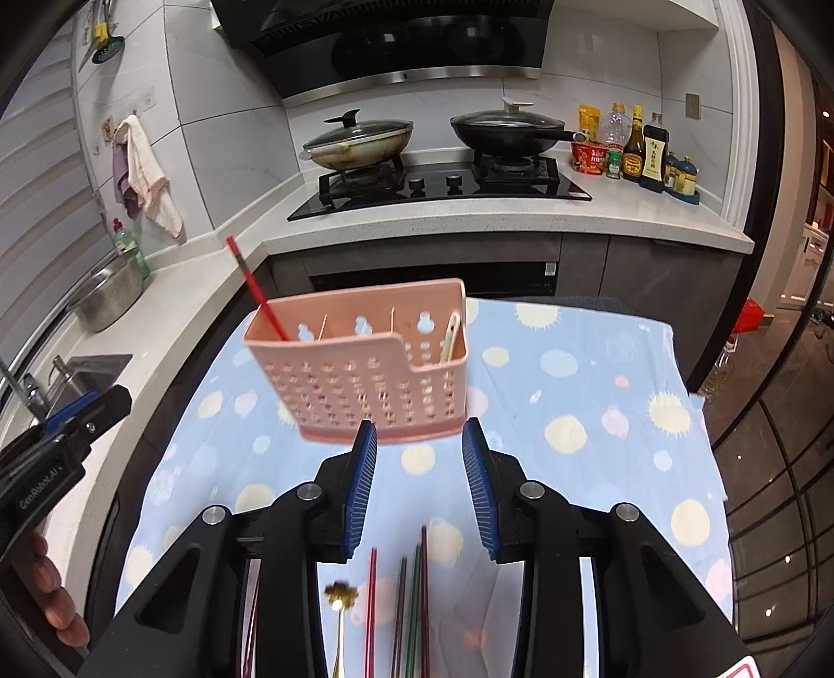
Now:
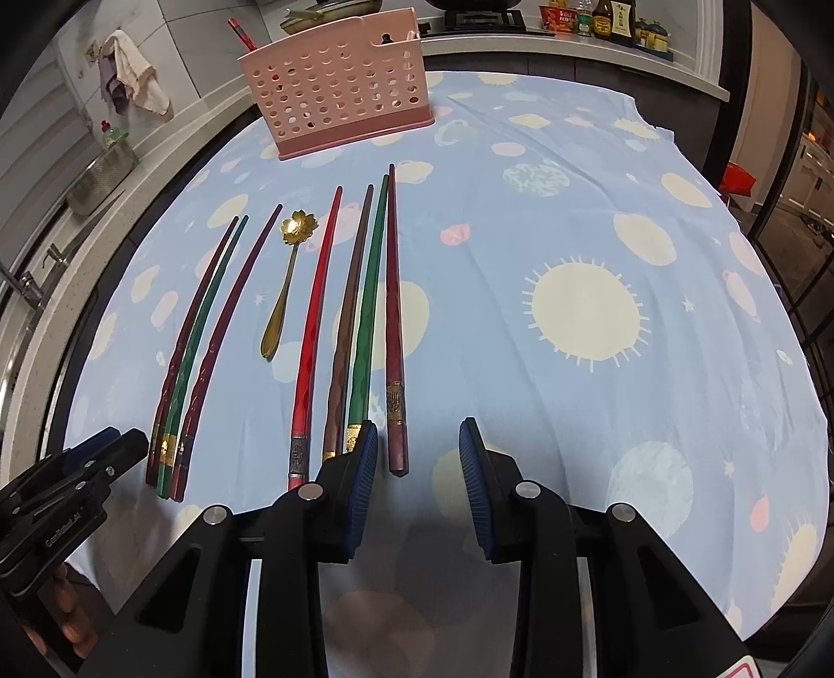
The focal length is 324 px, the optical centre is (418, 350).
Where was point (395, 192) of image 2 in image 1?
[427, 574]
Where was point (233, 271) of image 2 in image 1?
hidden
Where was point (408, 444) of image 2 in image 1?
out of view
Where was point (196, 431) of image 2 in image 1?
out of view
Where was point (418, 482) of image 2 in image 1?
out of view
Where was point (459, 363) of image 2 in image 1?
out of view
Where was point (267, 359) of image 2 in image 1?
out of view
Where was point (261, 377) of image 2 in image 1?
out of view
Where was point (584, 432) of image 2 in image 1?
out of view
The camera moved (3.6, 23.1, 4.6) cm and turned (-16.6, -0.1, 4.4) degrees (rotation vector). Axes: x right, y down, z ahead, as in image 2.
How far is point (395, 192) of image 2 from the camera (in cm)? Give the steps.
In image 1: (427, 574)
Lens distortion: too large to triangulate
Estimated depth ≈ 22.0 cm
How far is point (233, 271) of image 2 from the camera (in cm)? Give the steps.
In image 1: hidden, so can't triangulate
Estimated depth ≈ 21.0 cm
